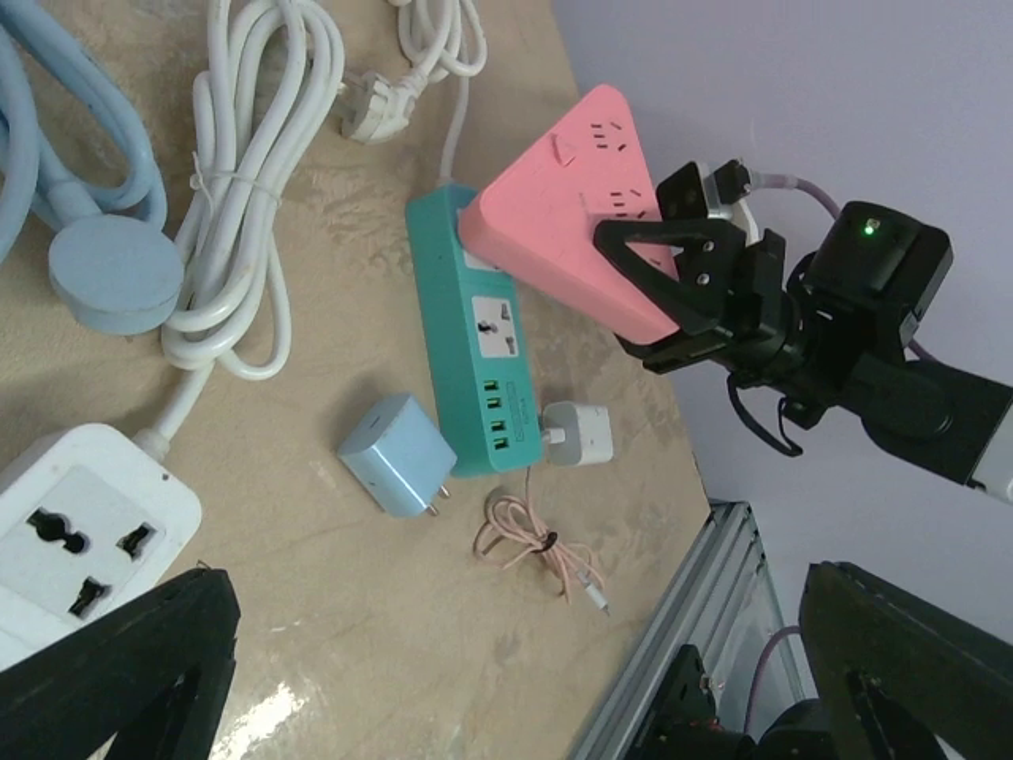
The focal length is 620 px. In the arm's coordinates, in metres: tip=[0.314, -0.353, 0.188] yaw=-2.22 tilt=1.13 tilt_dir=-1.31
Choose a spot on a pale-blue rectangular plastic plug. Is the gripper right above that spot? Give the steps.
Pale-blue rectangular plastic plug: at (396, 450)
Spot straight below the gripper: (91, 604)
Offset right in the picture ≈ 0.100 m
Offset up in the picture ≈ 0.066 m
Picture right, in the arm's axes = (cos(yaw), sin(yaw)) = (cos(-2.22), sin(-2.22)) = (-0.605, -0.797)
Picture up, in the arm's axes = (-sin(yaw), cos(yaw)) = (0.797, -0.605)
Move = offset right × picture right + offset up × picture up = 0.100 × (-0.605, -0.797) + 0.066 × (0.797, -0.605) = (-0.008, -0.120) m
New position = tip + move = (0.314, -0.353) + (-0.008, -0.120) = (0.306, -0.473) m
Length of the move = √((-0.008)² + (-0.120)²) = 0.120 m
Lined up (within 0.02 m)? 0.120 ≥ 0.02, so no
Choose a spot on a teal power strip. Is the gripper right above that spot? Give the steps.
Teal power strip: at (486, 410)
Spot straight below the gripper: (91, 604)
Offset right in the picture ≈ 0.157 m
Offset up in the picture ≈ 0.098 m
Picture right, in the arm's axes = (cos(yaw), sin(yaw)) = (cos(-2.22), sin(-2.22)) = (-0.605, -0.797)
Picture up, in the arm's axes = (-sin(yaw), cos(yaw)) = (0.797, -0.605)
Move = offset right × picture right + offset up × picture up = 0.157 × (-0.605, -0.797) + 0.098 × (0.797, -0.605) = (-0.017, -0.184) m
New position = tip + move = (0.314, -0.353) + (-0.017, -0.184) = (0.297, -0.537) m
Length of the move = √((-0.017)² + (-0.184)²) = 0.185 m
Lined up (within 0.02 m)? 0.185 ≥ 0.02, so no
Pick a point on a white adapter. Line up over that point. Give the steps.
White adapter: at (575, 428)
Spot straight below the gripper: (91, 604)
Offset right in the picture ≈ 0.250 m
Offset up in the picture ≈ 0.109 m
Picture right, in the arm's axes = (cos(yaw), sin(yaw)) = (cos(-2.22), sin(-2.22)) = (-0.605, -0.797)
Picture up, in the arm's axes = (-sin(yaw), cos(yaw)) = (0.797, -0.605)
Move = offset right × picture right + offset up × picture up = 0.250 × (-0.605, -0.797) + 0.109 × (0.797, -0.605) = (-0.064, -0.265) m
New position = tip + move = (0.314, -0.353) + (-0.064, -0.265) = (0.250, -0.618) m
Length of the move = √((-0.064)² + (-0.265)²) = 0.273 m
Already lined up (within 0.02 m)? 0.273 ≥ 0.02, so no
